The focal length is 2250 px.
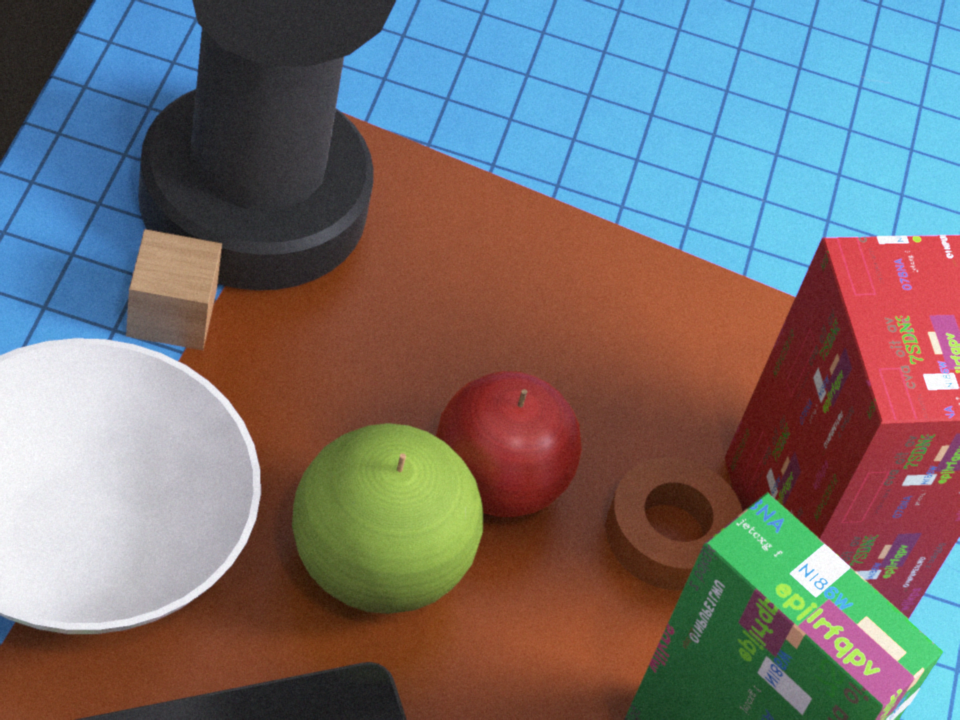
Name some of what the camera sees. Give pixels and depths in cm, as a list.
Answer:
- cube [173,289]: 102.5 cm

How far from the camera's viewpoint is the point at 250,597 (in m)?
0.98

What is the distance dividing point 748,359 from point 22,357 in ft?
1.16

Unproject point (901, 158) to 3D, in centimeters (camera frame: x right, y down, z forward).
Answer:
(22.5, -10.8, 120.4)

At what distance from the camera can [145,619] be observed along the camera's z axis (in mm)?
909

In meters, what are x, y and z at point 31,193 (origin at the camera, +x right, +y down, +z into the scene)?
(-0.217, -0.081, 1.092)

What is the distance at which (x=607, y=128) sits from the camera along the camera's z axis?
1.18 meters

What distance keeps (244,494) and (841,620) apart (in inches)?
10.70

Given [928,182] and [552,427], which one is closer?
[552,427]

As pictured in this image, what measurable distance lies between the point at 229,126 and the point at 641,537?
26.3 centimetres

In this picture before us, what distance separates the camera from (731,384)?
109.2cm

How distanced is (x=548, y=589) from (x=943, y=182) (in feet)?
1.15

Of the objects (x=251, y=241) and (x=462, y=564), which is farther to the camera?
(x=251, y=241)

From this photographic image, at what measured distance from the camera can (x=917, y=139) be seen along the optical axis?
1.22 meters

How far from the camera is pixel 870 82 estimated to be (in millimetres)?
1235

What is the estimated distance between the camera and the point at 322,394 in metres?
1.05

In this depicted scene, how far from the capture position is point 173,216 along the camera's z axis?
3.462 feet

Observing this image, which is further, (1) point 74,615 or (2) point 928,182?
(2) point 928,182
